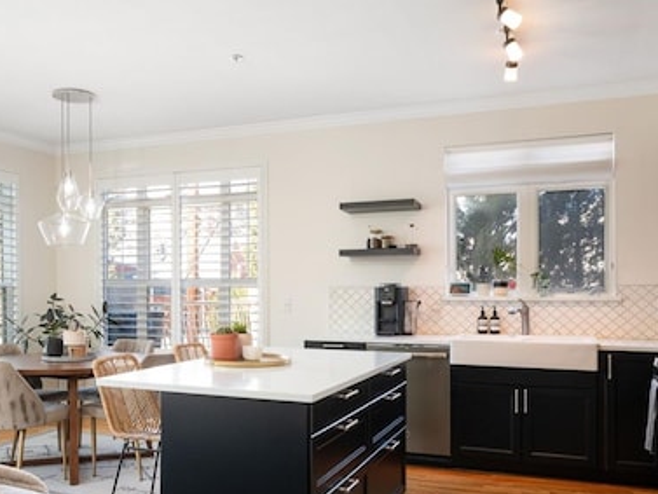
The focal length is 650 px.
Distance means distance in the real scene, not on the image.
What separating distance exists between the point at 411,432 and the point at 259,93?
279 centimetres

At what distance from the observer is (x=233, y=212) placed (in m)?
6.09

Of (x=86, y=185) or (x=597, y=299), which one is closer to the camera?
(x=597, y=299)

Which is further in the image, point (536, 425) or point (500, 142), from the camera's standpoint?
point (500, 142)

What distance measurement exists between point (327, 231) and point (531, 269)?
67.1 inches

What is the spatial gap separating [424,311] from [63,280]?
377cm

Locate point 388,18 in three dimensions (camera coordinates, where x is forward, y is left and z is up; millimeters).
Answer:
(3696, -314, 1245)

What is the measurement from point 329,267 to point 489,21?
2.57 metres

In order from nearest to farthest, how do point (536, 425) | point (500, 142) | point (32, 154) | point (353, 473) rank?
point (353, 473) → point (536, 425) → point (500, 142) → point (32, 154)

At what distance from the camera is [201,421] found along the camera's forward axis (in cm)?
252

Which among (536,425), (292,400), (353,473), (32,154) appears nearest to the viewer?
(292,400)

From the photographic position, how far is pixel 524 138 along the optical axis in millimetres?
5295

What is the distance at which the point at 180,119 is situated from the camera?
5785mm

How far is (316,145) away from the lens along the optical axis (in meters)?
5.85

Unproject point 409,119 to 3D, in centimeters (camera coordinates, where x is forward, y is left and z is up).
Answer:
(558, -65, 105)

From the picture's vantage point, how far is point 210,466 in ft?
8.17

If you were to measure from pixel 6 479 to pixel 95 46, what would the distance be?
3035mm

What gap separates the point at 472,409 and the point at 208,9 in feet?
10.3

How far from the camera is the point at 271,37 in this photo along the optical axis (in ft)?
12.9

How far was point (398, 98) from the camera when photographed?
5293 mm

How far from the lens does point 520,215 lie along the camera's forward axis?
17.5ft

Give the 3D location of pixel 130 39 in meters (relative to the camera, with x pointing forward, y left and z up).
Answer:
(3.86, 1.19, 1.23)

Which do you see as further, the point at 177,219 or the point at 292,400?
the point at 177,219
